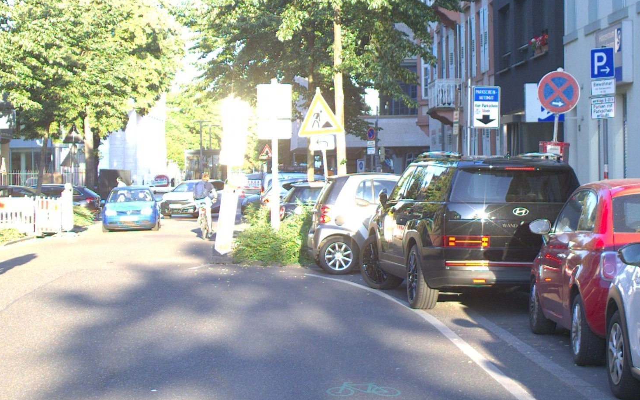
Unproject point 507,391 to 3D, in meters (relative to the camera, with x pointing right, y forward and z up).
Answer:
(1.36, 10.84, -1.37)

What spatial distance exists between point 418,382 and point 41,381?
2815 mm

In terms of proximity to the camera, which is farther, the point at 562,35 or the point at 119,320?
the point at 562,35

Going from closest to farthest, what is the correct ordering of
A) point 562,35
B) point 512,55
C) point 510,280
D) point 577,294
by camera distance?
point 577,294
point 510,280
point 562,35
point 512,55

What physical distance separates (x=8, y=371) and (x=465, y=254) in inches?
229

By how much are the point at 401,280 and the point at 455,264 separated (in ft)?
11.6

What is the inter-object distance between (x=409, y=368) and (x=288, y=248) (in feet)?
44.9

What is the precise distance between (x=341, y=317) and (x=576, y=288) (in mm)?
4037

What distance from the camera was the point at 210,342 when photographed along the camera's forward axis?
44.8ft

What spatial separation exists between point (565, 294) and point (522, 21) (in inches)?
1101

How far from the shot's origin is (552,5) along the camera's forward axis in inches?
1402

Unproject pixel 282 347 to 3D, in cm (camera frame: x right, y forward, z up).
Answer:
(-34, 1329, -131)

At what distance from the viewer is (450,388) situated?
431 inches

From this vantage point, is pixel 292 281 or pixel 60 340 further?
pixel 292 281

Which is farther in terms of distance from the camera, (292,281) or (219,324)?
(292,281)

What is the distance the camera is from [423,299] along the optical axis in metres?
16.9

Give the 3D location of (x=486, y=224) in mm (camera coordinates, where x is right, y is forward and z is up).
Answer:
(1718, 15489, -255)

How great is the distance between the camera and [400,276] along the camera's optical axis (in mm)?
19188

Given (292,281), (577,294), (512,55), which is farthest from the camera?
(512,55)

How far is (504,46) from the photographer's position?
43455 mm

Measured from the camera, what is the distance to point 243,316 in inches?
642

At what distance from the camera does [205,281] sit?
69.6ft

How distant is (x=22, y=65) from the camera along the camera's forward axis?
35451mm
